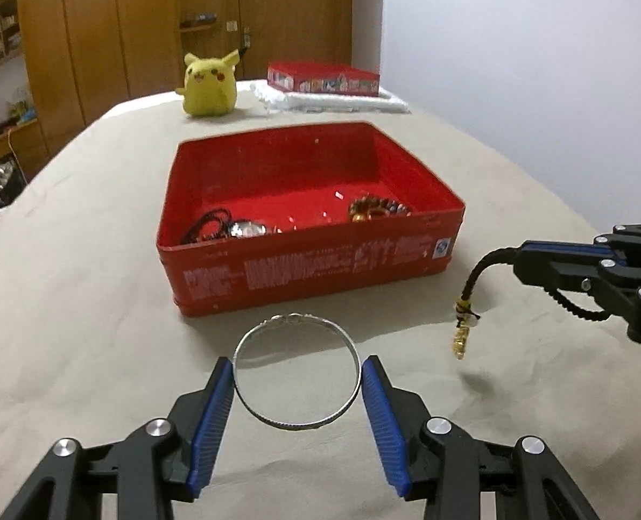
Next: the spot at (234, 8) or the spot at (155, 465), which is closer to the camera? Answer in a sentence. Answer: Comparing the spot at (234, 8) with the spot at (155, 465), the nearer to the camera is the spot at (155, 465).
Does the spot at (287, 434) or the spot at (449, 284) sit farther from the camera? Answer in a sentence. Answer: Given the spot at (287, 434) and the spot at (449, 284), the farther one from the lens is the spot at (449, 284).
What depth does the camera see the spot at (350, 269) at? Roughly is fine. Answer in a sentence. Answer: The distance from the camera to the spot at (350, 269) is 257 mm.
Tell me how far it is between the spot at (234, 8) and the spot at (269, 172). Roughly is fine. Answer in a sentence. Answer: The estimated distance from the spot at (269, 172) to the spot at (234, 8) is 2489 mm.
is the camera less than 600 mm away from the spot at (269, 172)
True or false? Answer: True.
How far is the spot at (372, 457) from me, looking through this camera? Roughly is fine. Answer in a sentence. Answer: The distance from the camera to the spot at (372, 457) is 165 mm.
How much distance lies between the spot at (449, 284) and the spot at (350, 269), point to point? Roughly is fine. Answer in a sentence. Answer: Measured point to point, the spot at (449, 284) and the spot at (350, 269) are 97 mm apart.
